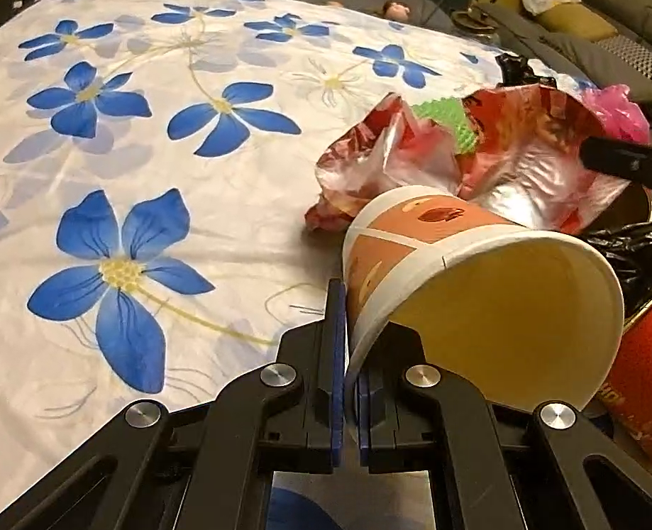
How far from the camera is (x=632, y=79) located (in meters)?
1.457

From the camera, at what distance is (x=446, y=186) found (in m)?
0.194

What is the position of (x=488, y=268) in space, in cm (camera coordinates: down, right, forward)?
(0.2, 5.5, 14.0)

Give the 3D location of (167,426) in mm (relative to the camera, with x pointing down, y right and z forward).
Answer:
(31, -29, 73)

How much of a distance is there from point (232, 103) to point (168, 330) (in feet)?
0.652

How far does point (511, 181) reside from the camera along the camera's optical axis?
21.3 centimetres

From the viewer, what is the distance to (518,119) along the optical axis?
0.213m

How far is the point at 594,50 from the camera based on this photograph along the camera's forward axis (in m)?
1.585

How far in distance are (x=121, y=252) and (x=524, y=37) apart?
223.2 centimetres

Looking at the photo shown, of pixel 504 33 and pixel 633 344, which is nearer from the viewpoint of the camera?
pixel 633 344

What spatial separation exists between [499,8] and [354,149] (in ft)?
8.566

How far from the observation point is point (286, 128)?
0.989ft

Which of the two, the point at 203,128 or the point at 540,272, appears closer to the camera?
the point at 540,272

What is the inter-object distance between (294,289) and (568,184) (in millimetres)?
152

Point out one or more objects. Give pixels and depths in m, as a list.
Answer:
- table (2, 174): 0.208 m

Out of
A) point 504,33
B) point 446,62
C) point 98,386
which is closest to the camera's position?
point 98,386

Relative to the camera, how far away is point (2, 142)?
224mm

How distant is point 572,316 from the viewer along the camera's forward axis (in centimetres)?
11.5
